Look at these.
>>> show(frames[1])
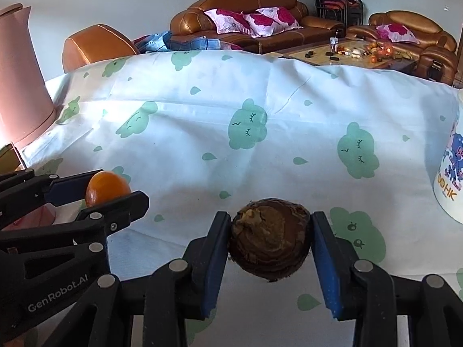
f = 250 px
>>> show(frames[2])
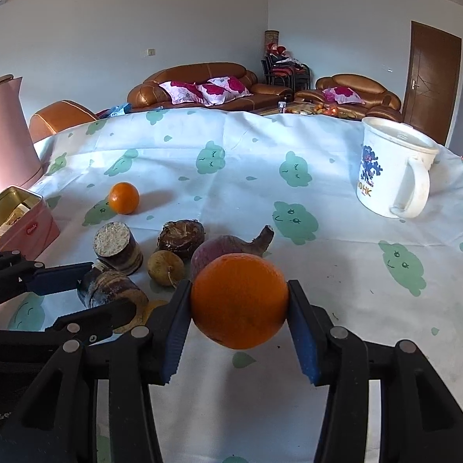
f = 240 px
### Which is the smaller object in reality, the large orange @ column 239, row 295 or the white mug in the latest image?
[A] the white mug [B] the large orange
B

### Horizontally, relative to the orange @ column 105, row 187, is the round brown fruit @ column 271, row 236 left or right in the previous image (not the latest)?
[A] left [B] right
B

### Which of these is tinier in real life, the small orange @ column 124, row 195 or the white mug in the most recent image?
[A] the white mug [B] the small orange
B

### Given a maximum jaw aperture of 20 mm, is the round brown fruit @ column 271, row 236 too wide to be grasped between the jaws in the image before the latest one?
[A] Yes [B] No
A

